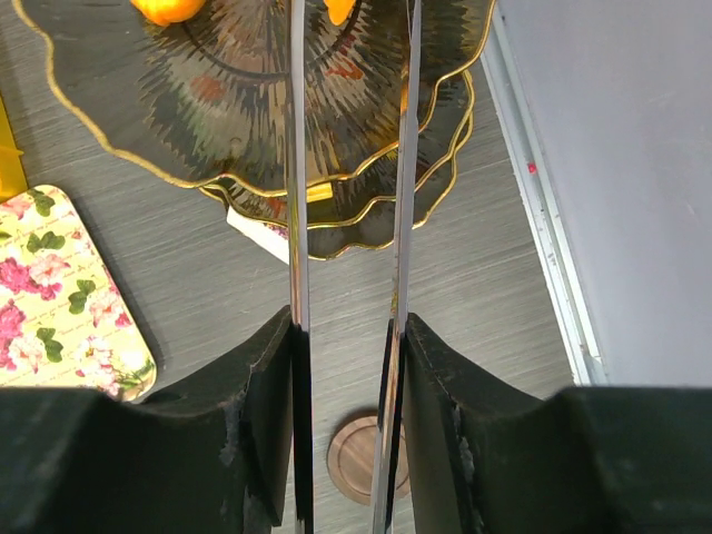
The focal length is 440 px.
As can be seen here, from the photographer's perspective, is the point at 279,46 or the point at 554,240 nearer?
the point at 279,46

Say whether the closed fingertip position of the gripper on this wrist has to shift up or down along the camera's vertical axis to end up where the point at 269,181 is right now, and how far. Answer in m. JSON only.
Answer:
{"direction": "up", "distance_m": 0.048}

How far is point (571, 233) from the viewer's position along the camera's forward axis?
1.438 feet

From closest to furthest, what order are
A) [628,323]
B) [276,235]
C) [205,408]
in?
[205,408]
[276,235]
[628,323]

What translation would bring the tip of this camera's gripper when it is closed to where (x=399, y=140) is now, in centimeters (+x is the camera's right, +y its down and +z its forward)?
(1.8, -6.3, 0.7)

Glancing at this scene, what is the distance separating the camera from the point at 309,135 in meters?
0.161

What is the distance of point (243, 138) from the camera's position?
0.522ft

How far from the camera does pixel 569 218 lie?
0.434 metres

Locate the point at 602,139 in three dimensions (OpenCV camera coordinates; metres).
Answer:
(0.193, -0.100, 0.340)

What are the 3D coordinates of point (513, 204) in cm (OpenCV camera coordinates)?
(14.5, -5.8, 40.5)

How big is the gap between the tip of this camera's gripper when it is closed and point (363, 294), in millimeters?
261

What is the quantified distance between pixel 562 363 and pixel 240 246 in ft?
1.063

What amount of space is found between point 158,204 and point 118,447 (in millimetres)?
408

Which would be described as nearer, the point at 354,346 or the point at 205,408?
the point at 205,408

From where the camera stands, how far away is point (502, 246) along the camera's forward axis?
40.7cm

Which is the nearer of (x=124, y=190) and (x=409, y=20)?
(x=409, y=20)

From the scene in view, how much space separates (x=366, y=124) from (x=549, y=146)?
12.89 inches

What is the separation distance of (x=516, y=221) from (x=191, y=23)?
0.324 metres

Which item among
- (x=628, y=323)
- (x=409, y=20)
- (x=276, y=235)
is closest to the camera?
(x=409, y=20)

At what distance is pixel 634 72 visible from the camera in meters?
0.284

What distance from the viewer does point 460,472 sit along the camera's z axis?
0.200 ft

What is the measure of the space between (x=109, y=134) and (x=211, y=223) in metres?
0.258

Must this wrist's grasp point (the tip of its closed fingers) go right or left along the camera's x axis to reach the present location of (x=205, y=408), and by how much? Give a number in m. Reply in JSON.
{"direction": "left", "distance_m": 0.020}

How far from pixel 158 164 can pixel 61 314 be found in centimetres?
34.1

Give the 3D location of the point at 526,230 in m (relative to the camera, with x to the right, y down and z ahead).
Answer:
(0.158, -0.033, 0.406)

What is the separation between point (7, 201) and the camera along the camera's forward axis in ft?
1.296

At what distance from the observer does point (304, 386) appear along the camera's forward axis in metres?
0.131
